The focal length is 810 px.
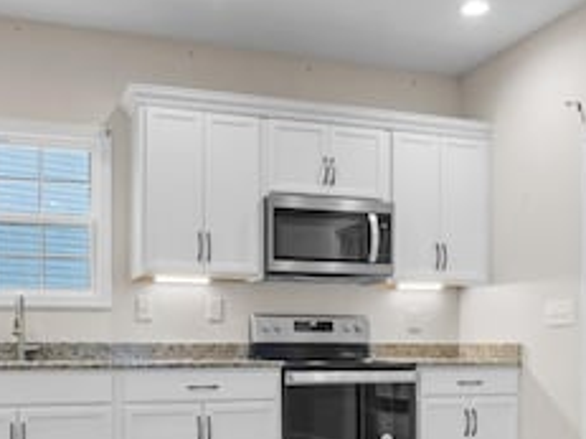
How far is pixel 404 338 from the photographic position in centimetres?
506

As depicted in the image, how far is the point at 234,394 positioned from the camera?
13.2 ft

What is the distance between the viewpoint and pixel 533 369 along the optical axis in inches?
177

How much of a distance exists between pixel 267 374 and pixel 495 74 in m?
2.37

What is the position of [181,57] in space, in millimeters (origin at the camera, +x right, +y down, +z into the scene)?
(-648, -904, 4860)

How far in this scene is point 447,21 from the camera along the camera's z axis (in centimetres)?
467

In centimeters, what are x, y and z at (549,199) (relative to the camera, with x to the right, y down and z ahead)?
(140, -9, 456)

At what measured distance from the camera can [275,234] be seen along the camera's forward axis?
4.45 meters

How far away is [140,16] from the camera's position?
4.52 meters

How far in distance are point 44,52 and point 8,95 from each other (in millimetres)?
313

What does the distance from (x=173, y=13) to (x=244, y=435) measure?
2.25 m

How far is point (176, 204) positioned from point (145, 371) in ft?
3.13

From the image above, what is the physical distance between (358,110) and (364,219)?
2.04ft

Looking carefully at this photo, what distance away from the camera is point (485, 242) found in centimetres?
501

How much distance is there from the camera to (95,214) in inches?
178

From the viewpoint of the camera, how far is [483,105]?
206 inches

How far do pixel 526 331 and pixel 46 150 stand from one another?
113 inches

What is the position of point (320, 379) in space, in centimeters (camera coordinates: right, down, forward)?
(14, 84, 416)
